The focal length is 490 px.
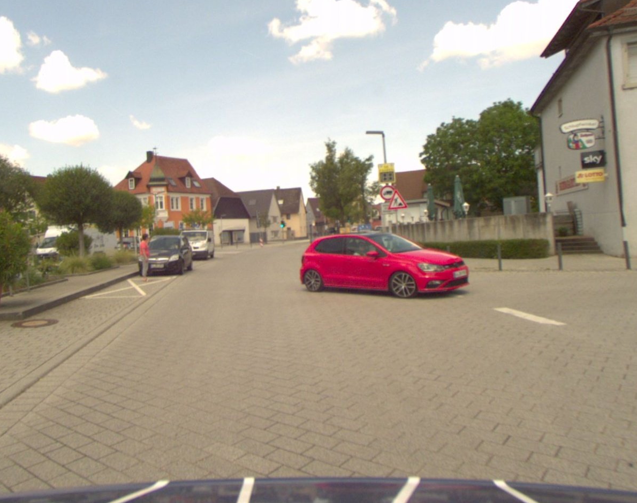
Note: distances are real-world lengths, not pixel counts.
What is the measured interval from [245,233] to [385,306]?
67.2m

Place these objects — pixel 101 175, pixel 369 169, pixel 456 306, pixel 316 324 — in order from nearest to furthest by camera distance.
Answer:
pixel 316 324 < pixel 456 306 < pixel 101 175 < pixel 369 169

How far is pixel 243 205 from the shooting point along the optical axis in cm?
7539

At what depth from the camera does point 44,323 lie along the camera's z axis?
348 inches

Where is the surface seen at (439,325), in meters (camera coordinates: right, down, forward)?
(1.81, 1.16, 8.15)

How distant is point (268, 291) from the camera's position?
13.0 meters

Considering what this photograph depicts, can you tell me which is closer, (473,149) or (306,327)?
(306,327)

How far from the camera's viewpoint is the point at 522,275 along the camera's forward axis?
14.5 meters

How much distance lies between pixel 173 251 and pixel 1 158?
7321 mm

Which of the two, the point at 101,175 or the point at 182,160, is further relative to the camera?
the point at 182,160

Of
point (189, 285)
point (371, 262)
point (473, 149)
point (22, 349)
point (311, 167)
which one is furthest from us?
point (473, 149)

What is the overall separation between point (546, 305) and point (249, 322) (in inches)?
218

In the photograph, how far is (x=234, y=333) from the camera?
7921 millimetres

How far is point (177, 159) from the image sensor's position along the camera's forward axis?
68274mm

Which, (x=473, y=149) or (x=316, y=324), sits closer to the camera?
(x=316, y=324)

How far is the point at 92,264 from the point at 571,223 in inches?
799

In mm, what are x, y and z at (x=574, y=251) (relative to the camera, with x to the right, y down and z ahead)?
(9106, -31, 19550)

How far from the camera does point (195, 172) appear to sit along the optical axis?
69.3m

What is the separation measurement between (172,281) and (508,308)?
37.0ft

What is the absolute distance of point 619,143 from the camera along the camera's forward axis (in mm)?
16866

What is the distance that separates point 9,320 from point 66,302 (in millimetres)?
2333

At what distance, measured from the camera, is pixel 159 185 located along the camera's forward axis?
59.6 m

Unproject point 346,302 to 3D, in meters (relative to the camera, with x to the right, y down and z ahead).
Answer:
(0.48, 1.10, 10.75)
